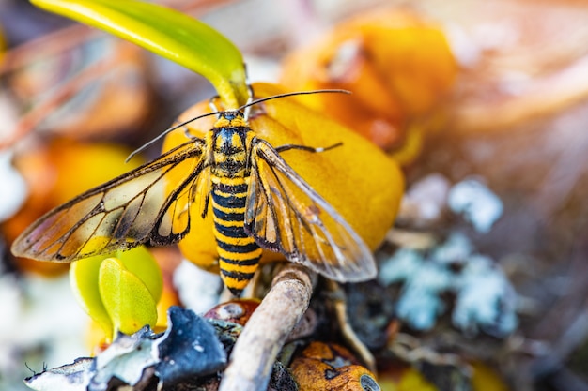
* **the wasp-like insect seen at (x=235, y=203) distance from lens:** 0.083 meters
